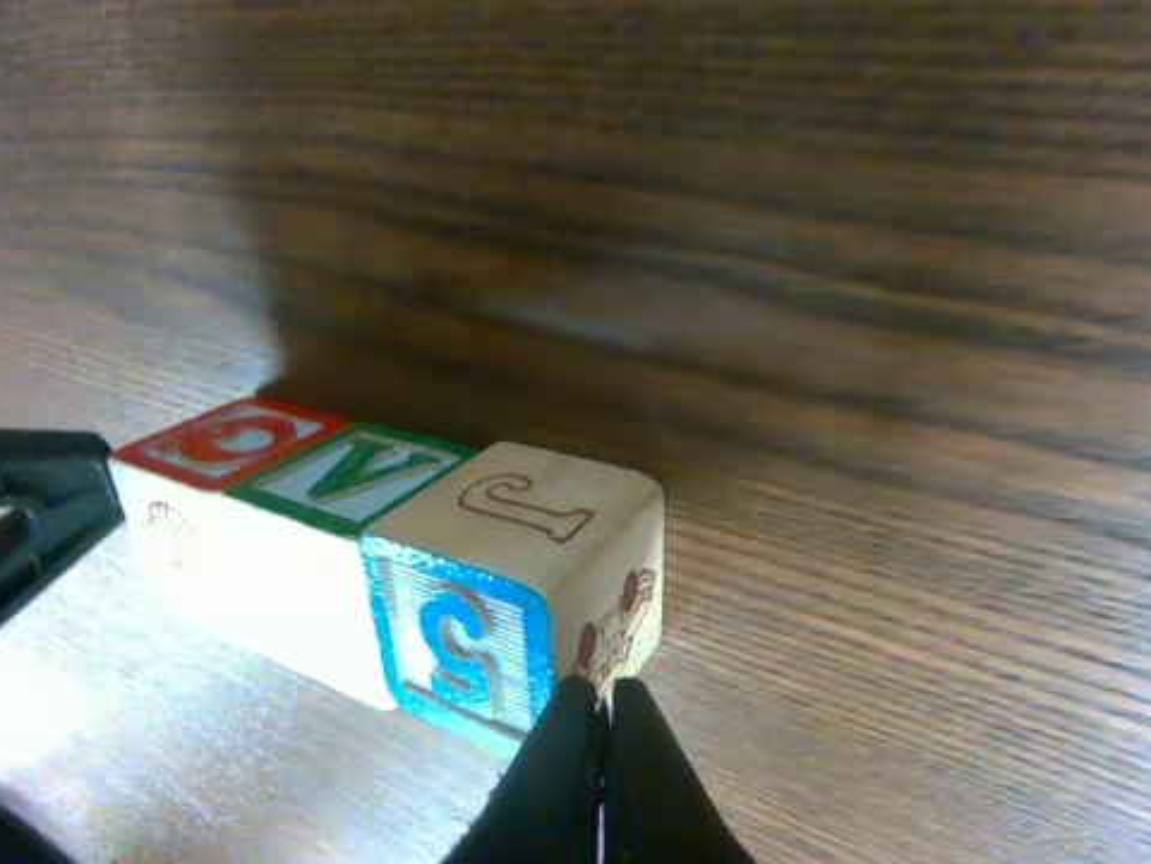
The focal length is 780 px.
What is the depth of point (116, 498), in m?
0.14
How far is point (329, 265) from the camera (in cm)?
12.9
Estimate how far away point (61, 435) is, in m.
0.13
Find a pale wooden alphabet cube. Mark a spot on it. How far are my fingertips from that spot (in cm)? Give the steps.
Where the fingertips would meet: pixel (595, 715), depth ≈ 9.5 cm
Pale wooden alphabet cube: pixel (516, 555), depth ≈ 9.5 cm
Ahead = object depth − fingertip depth = 9.5 − 9.5 = 0.0 cm
Right of the fingertips ≈ -1.0 cm
Down from the fingertips ≈ -2.0 cm
Distance = √(ahead² + right² + down²) = √(0.0² + (-1.0)² + (-2.0)²) = 2.2 cm
